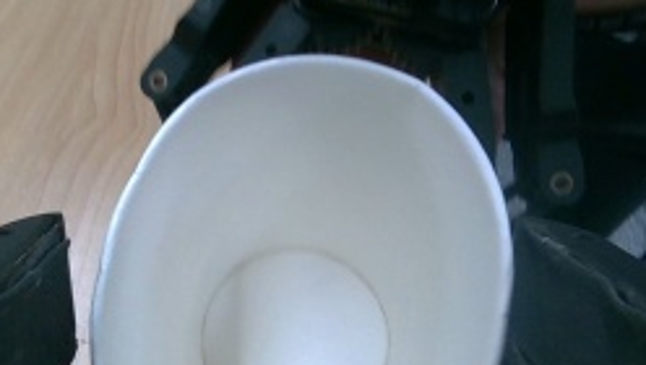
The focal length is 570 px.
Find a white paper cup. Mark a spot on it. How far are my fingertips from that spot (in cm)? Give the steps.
Where the fingertips would meet: pixel (303, 265), depth ≈ 11.2 cm
White paper cup: pixel (300, 301), depth ≈ 13.1 cm
Forward = object depth - fingertip depth = 13.1 - 11.2 = 1.9 cm
Right of the fingertips ≈ 0.1 cm
Down from the fingertips ≈ 0.9 cm
Straight-line distance = √(forward² + right² + down²) = √(1.9² + 0.1² + 0.9²) = 2.1 cm
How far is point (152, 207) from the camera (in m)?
0.11
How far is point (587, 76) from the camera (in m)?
0.34
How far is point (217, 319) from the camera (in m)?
0.13
